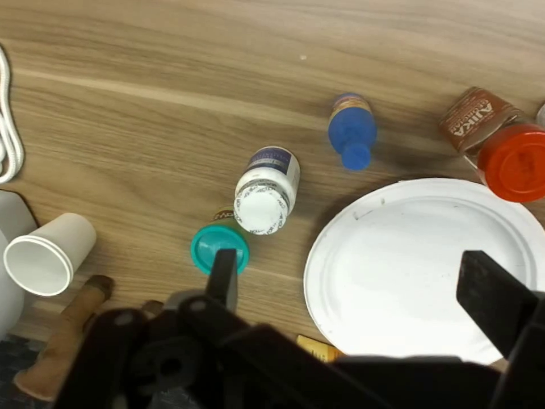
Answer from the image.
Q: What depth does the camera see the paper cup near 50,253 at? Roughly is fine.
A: I'd say 38 cm.
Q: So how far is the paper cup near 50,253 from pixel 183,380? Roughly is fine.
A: It's about 32 cm.
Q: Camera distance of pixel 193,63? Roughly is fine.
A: It's about 34 cm away.
